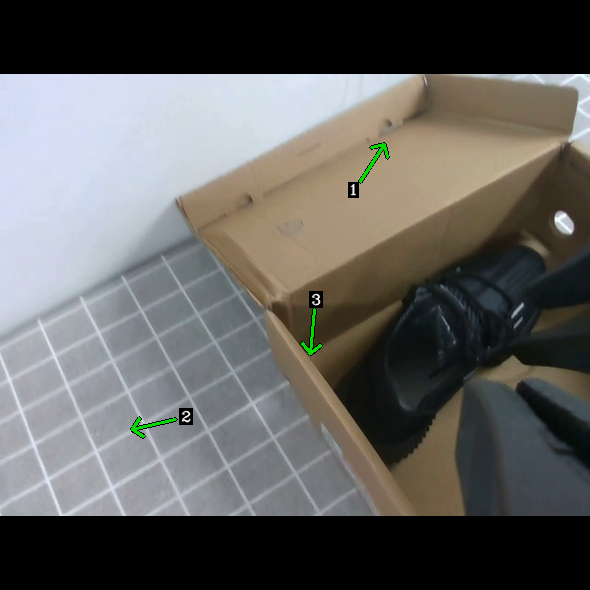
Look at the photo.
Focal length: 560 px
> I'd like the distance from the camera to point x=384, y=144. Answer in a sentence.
I'd estimate 63.4 centimeters.
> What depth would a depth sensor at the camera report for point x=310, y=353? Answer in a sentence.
The depth is 55.6 centimeters.
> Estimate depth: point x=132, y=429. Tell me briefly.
Somewhere near 53.8 centimeters.
